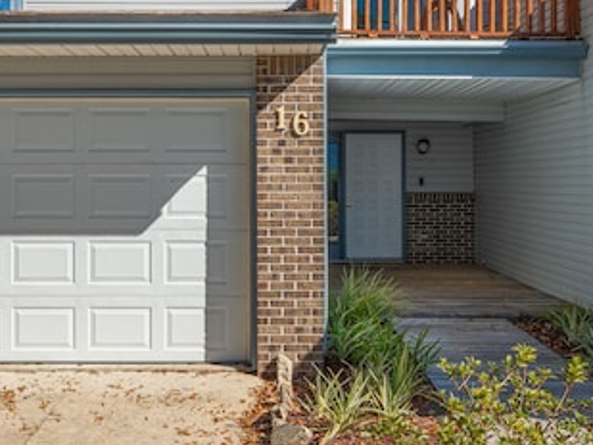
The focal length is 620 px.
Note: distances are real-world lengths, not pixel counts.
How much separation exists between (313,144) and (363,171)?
6510 mm

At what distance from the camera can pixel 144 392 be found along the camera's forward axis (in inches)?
195

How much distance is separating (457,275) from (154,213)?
6363 millimetres

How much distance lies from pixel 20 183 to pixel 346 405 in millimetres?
3294

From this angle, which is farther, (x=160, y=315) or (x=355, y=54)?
(x=355, y=54)

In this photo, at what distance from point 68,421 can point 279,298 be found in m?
1.81

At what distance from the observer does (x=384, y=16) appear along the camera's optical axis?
7.46 m

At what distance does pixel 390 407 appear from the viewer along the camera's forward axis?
14.3ft

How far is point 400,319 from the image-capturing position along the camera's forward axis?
7270 millimetres

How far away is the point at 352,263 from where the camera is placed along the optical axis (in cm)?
1139

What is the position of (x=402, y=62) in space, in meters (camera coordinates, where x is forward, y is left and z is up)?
(6.95, -1.18, 1.81)

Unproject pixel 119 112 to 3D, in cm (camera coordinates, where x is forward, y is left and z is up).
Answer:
(528, 153, 96)

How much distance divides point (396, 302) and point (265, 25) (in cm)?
397

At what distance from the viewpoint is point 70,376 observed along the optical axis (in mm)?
5235

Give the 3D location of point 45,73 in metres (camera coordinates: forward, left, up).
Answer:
(5.09, 2.12, 1.26)

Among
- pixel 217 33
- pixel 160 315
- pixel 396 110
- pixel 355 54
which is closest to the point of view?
pixel 217 33

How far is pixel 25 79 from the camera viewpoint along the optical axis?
5099 millimetres

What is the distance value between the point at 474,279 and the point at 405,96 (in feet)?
10.5

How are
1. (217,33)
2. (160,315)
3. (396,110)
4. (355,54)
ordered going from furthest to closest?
1. (396,110)
2. (355,54)
3. (160,315)
4. (217,33)

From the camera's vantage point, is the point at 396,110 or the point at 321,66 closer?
the point at 321,66

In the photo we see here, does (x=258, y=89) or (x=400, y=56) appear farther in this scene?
(x=400, y=56)

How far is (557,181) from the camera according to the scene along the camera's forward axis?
836cm

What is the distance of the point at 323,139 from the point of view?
16.7 ft
